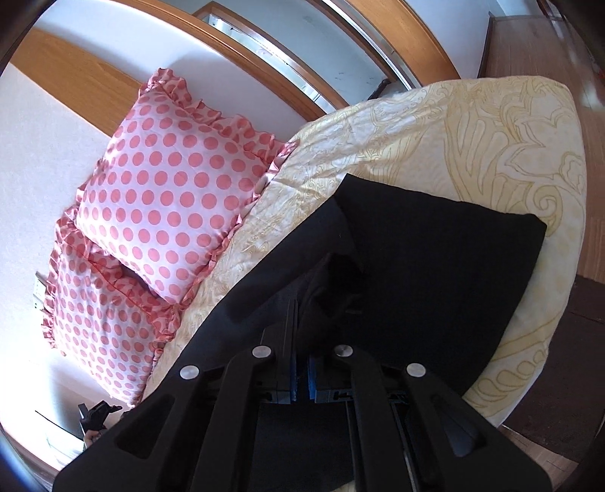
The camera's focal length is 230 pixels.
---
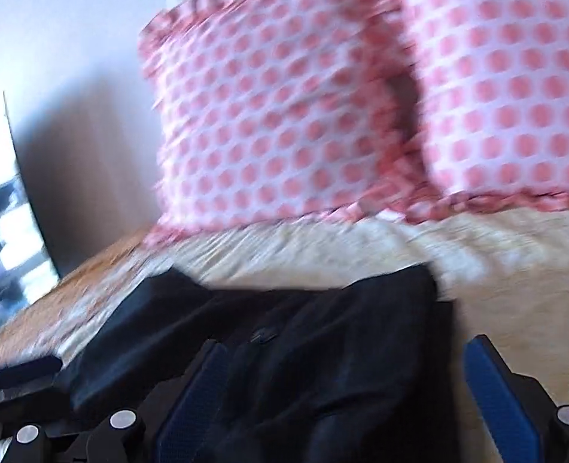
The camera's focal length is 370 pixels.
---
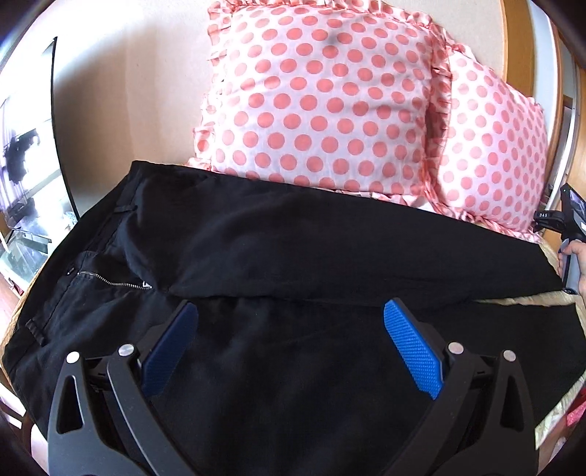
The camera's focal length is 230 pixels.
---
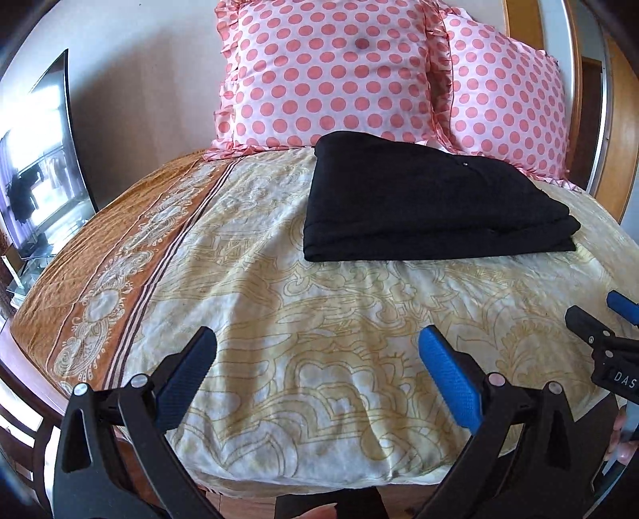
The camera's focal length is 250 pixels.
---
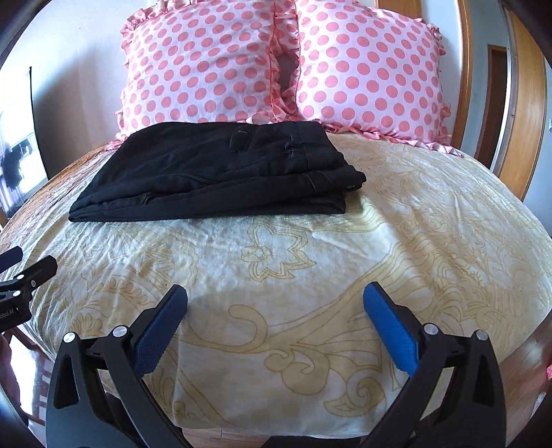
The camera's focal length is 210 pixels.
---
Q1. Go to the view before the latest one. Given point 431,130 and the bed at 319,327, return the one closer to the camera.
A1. the bed at 319,327

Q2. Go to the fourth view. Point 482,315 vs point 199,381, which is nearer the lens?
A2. point 199,381

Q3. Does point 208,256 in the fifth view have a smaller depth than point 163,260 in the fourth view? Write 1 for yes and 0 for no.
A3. 1

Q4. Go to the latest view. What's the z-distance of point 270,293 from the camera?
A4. around 4.6 in

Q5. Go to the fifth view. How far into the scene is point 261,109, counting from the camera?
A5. around 16.5 in

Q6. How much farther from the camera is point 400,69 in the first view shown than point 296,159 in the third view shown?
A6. 27.0 in

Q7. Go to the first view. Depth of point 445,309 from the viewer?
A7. around 3.8 in

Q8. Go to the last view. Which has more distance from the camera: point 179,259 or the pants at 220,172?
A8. the pants at 220,172

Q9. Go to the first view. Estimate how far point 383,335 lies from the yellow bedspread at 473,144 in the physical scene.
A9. around 5.8 in

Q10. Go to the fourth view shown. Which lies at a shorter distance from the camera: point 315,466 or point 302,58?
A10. point 315,466

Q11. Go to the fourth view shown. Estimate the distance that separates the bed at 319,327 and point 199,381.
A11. around 2.9 in

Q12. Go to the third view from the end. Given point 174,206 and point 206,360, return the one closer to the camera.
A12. point 206,360

